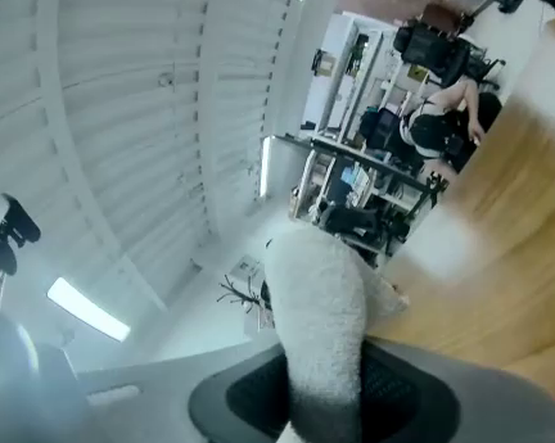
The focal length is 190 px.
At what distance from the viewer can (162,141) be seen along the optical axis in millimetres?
1997

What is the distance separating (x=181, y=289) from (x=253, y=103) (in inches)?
124.97

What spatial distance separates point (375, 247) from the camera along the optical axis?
7.831 ft

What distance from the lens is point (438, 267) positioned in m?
0.250

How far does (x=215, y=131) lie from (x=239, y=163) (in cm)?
111.2

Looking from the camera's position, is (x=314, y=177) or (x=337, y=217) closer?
(x=337, y=217)

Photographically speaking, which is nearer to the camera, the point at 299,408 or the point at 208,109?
the point at 299,408

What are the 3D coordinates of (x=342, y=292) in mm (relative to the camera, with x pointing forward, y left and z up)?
(68, -24, -27)

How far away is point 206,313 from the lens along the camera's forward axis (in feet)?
9.072

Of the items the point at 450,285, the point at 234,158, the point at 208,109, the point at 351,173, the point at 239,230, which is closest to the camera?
the point at 450,285

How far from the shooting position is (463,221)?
226 mm

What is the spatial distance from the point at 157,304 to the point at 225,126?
2650 millimetres

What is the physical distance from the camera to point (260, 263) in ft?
10.769

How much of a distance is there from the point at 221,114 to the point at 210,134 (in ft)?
1.429

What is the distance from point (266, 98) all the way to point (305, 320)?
3.821 meters

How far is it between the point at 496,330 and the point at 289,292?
0.220 metres

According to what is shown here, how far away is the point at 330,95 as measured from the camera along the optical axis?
2.731 meters

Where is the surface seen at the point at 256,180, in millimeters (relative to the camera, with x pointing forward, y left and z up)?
(4235, 465, 877)

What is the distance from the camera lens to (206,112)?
219.2 cm

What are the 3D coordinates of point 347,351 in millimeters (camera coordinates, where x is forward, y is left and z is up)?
(66, -26, -54)

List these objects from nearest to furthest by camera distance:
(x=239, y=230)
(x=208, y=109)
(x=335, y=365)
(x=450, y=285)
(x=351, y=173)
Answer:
(x=335, y=365) < (x=450, y=285) < (x=208, y=109) < (x=351, y=173) < (x=239, y=230)

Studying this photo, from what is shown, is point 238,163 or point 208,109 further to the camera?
point 238,163

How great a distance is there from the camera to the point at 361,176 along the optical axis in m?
2.385
